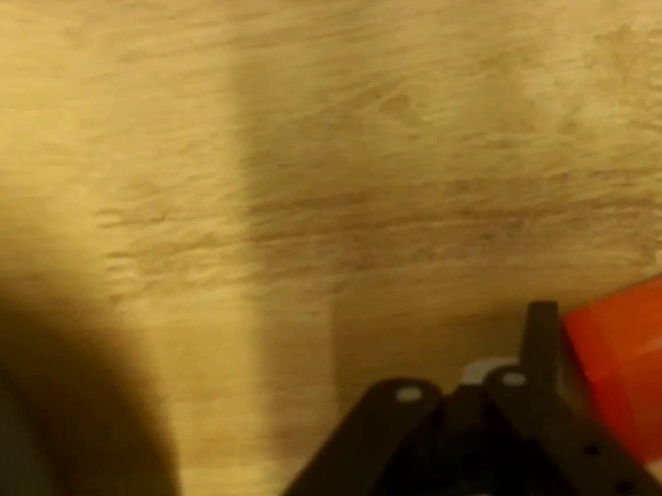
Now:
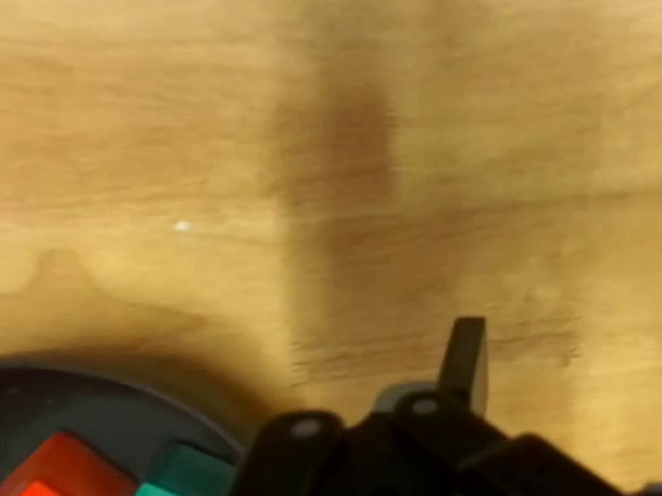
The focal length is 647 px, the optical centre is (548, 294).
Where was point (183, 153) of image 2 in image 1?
out of view
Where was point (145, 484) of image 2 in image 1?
out of view
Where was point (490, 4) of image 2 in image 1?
out of view
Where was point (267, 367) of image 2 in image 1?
[58, 263]
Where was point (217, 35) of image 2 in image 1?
out of view
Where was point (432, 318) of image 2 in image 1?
[383, 163]
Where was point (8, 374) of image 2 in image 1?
out of view
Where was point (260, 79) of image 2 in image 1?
out of view
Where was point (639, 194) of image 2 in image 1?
out of view
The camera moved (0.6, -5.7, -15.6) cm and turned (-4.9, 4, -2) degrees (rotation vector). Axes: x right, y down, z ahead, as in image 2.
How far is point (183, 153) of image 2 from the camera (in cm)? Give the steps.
Same point in image 1: out of view, so can't triangulate
Estimated depth ≈ 26.8 cm
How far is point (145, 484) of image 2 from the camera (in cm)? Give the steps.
Same point in image 1: out of view, so can't triangulate
Estimated depth ≈ 28.0 cm
